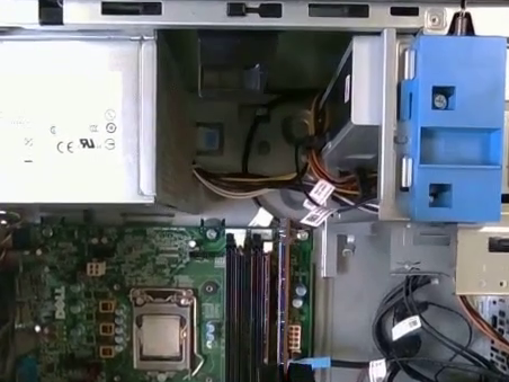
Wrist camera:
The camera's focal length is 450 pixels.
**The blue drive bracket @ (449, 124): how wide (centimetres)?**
Around 4.5 centimetres across.

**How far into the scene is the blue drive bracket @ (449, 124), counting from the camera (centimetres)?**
19.6 centimetres, roughly.

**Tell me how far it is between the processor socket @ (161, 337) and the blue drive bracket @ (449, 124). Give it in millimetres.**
My estimate is 256 millimetres.

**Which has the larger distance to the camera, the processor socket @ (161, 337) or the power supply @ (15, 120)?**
That's the processor socket.

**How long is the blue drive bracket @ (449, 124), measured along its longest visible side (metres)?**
0.082 metres.

